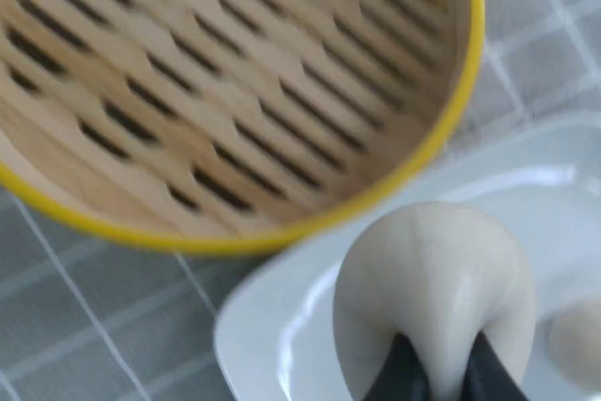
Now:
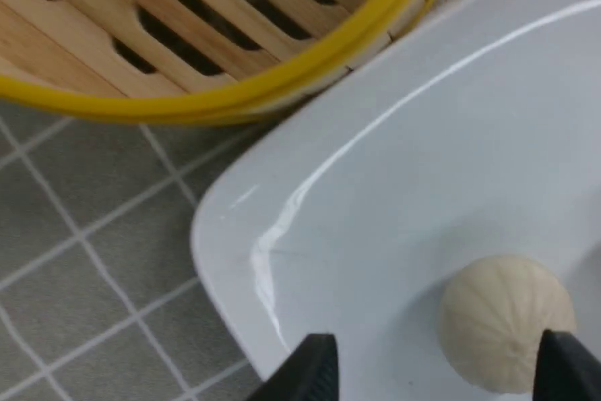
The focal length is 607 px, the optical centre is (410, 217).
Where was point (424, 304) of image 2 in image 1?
hidden
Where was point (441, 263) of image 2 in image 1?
hidden
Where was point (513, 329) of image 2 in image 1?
hidden
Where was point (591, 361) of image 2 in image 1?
on the gripper
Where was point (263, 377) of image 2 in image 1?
on the gripper
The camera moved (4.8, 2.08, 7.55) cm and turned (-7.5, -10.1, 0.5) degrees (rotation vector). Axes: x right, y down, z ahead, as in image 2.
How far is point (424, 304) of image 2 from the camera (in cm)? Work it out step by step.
In image 1: hidden, so can't triangulate
Estimated depth ≈ 24.1 cm
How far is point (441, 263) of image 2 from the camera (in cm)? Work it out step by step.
In image 1: hidden, so can't triangulate
Estimated depth ≈ 23.8 cm
